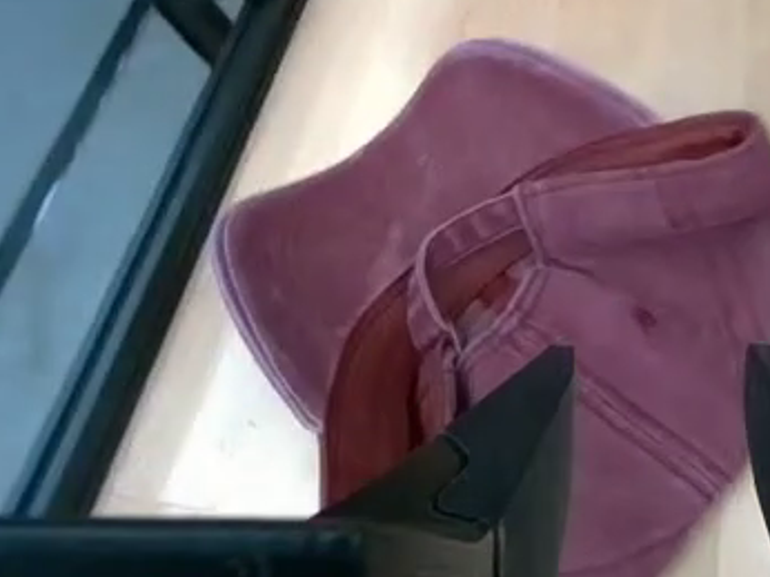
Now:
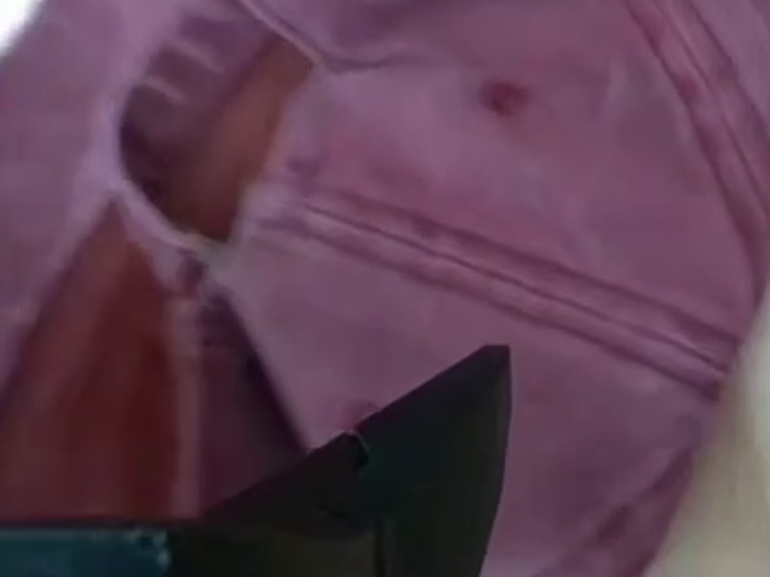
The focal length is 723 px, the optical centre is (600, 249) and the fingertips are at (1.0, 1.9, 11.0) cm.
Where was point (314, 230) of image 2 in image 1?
[522, 348]
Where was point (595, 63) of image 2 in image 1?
[696, 317]
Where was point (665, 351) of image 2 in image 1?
[689, 477]
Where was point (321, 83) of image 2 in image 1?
[540, 267]
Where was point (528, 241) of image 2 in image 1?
[635, 395]
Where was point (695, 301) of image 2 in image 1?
[711, 456]
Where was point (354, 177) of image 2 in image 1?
[547, 326]
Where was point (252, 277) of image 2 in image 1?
[481, 362]
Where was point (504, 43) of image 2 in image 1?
[651, 288]
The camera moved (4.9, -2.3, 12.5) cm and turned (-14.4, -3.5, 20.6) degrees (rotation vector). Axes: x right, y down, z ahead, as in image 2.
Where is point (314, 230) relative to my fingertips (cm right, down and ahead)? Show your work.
Match in image 1: (522, 348)
Lens distortion: small
Without the rotation = (522, 348) rotated by (14.4, 3.5, -20.6) degrees = (573, 182)
Parallax in x = 573 − 314 = 259 px
Pixels from centre = 573 − 600 = -27 px
Depth = (focal length × move right − pixels from centre × move ahead) ÷ parallax = (723 × 4.9 − (-27) × 12.5) ÷ 259 = (3542.7 − (-337.5)) ÷ 259 = 3880.2 ÷ 259 = 15.0 cm
Right of the camera = (x − centre x) × depth ÷ focal length = (314 − 600) × 15.0 ÷ 723 = -5.9 cm
Down from the camera = (y − centre y) × depth ÷ focal length = (230 − 249) × 15.0 ÷ 723 = -0.4 cm
From the fingertips = (right, down, depth) − fingertips = (-5.9, -0.4, 15.0) − (1.0, 1.9, 11.0) = (-6.9, -2.3, 4.0) cm
Between the fingers? no
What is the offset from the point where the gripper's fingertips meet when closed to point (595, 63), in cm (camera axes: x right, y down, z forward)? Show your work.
Match in image 1: (696, 317)
Lens distortion: small
Without the rotation = (696, 317) rotated by (14.4, 3.5, -20.6) degrees = (728, 90)
Parallax in x = 728 − 595 = 133 px
Pixels from centre = 728 − 600 = 128 px
Depth = (focal length × move right − pixels from centre × move ahead) ÷ parallax = (723 × 4.9 − 128 × 12.5) ÷ 133 = (3542.7 − 1600) ÷ 133 = 1942.7 ÷ 133 = 14.6 cm
Right of the camera = (x − centre x) × depth ÷ focal length = (595 − 600) × 14.6 ÷ 723 = -0.1 cm
Down from the camera = (y − centre y) × depth ÷ focal length = (63 − 249) × 14.6 ÷ 723 = -3.8 cm
From the fingertips = (right, down, depth) − fingertips = (-0.1, -3.8, 14.6) − (1.0, 1.9, 11.0) = (-1.1, -5.7, 3.6) cm
Between the fingers? no
